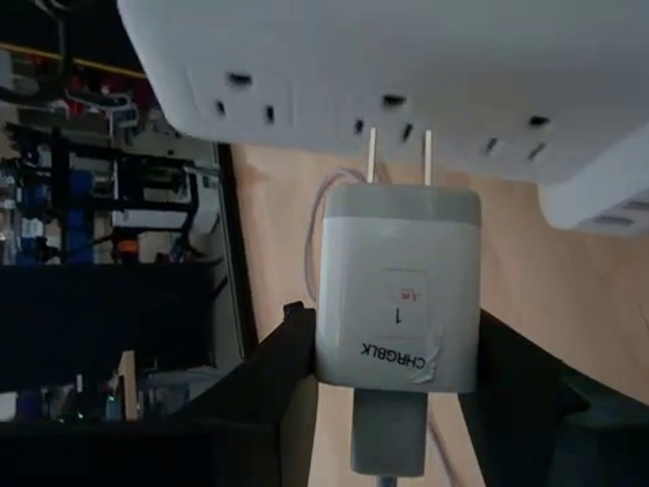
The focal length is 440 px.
Question: How far does the camera sit from the plug at pixel (386, 436)? Tell me briefly.
Answer: Depth: 0.08 m.

Question: Can you tell me which is farther away, the small white cube at pixel (398, 287) or the point at (116, 223)? Answer in a sentence.
Answer: My answer is the point at (116, 223).

Question: How far is the point at (116, 223) to the plug at pixel (386, 436)? Answer in a sentence.
Answer: I'd say 3.72 m.

Question: Compute the depth of the point at (611, 319) in camera coordinates. Tell me briefly.
Answer: About 0.18 m.

Question: From where the camera stands, is the point at (42, 279) or the point at (371, 438) closer? Answer in a sentence.
Answer: The point at (371, 438) is nearer.

